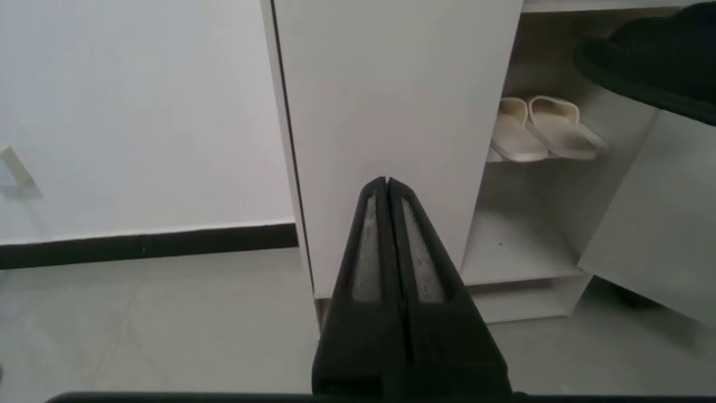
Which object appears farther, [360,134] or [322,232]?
[322,232]

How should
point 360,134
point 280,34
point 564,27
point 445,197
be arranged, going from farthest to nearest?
point 564,27 > point 445,197 > point 360,134 > point 280,34

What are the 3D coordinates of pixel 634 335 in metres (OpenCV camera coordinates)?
(0.524, 0.245, 0.693)

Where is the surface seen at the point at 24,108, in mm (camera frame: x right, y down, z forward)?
(-550, -161, 606)

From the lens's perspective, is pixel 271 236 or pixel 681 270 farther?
pixel 271 236

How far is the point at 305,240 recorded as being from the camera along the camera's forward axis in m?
0.493

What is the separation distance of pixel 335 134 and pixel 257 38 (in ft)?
0.932

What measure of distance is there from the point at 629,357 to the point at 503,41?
632 mm

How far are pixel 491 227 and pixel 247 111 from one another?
49.5 cm

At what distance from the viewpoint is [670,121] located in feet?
1.431

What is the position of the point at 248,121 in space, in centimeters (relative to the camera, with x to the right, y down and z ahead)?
(-19.3, -15.0, 65.7)

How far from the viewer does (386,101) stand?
0.387 m

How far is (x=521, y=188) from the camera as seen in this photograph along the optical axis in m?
0.768

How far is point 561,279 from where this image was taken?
0.697 m

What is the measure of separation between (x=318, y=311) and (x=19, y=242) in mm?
664

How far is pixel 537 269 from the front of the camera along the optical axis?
2.078ft

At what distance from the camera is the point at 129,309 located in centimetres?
73.1

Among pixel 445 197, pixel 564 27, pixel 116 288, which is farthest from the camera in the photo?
pixel 116 288

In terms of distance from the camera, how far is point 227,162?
0.704 metres

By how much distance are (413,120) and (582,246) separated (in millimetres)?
420

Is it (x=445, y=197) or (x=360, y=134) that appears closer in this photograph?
(x=360, y=134)

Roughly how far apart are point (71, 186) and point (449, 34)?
2.416ft

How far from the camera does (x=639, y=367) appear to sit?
64.9 cm
